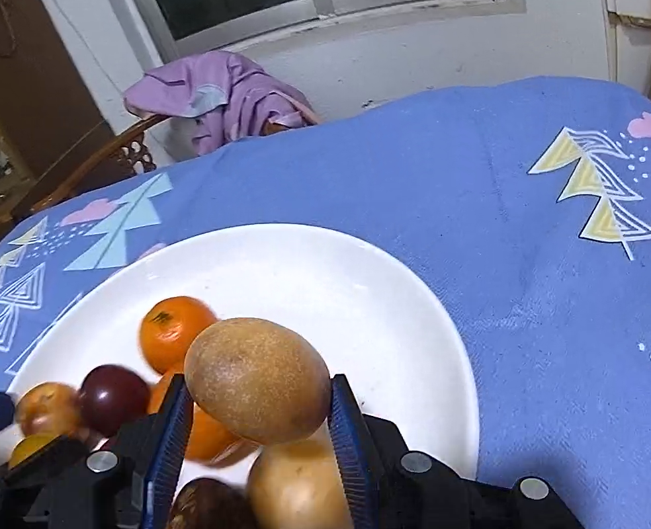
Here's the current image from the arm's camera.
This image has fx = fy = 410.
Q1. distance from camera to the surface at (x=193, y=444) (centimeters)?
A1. That's 14.6cm.

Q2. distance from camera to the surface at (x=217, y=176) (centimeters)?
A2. That's 36.9cm.

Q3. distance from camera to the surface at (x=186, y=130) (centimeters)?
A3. That's 121.4cm.

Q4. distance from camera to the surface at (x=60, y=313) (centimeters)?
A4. That's 29.4cm.

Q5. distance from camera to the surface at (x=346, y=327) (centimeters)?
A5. That's 20.3cm.

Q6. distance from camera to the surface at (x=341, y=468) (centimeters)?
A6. That's 9.5cm.

